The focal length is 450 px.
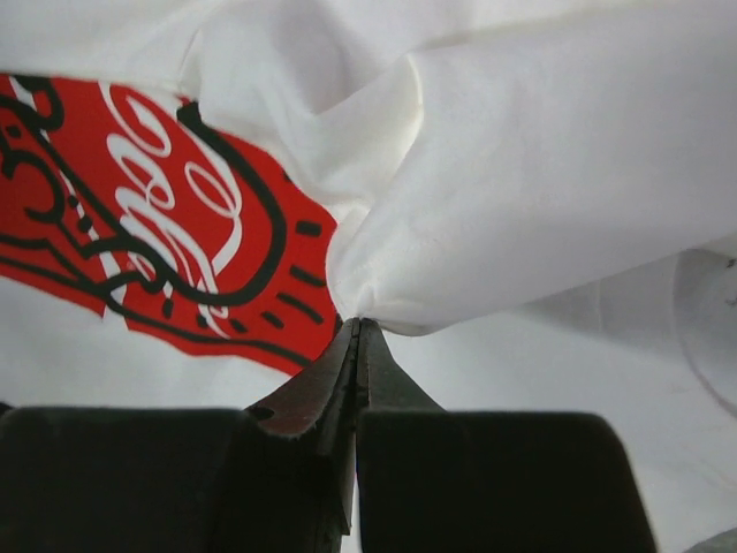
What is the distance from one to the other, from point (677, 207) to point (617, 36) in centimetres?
5.2

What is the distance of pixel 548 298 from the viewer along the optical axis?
169 millimetres

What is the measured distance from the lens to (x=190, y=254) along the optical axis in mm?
212

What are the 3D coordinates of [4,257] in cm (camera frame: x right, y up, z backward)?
(-22.0, 1.0, -26.3)

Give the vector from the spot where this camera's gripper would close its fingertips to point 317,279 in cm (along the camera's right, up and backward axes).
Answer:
(-2.0, 1.6, -4.3)

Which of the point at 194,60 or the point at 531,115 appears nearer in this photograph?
the point at 531,115

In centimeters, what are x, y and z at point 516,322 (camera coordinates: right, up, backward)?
(5.4, -1.9, -17.7)

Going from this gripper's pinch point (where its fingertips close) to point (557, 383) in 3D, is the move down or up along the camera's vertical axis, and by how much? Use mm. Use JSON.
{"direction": "down", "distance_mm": 26}

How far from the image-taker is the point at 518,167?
13.5cm

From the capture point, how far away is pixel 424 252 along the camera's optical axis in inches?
5.67

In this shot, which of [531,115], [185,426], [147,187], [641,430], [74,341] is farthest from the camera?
[74,341]

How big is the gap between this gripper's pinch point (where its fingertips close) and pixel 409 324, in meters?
0.017

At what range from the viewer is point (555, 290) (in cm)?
15.7

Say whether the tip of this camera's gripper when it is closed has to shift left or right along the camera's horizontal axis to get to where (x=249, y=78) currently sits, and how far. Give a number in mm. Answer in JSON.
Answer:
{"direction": "left", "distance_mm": 37}

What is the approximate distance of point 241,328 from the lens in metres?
0.222

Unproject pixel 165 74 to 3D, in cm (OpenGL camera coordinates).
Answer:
(-8.1, 7.6, -17.2)

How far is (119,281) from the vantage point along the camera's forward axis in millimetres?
239

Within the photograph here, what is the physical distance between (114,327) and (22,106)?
123 mm

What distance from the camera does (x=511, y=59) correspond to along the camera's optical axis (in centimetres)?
12.6

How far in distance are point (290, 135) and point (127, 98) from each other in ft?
0.277

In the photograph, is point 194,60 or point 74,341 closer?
point 194,60

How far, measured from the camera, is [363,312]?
0.483 feet

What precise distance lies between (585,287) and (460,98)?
8.2cm

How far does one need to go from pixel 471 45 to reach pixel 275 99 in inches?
2.53

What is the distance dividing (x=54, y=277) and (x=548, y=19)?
27.7 centimetres

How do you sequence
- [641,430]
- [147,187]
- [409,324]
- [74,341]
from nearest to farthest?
[409,324], [641,430], [147,187], [74,341]
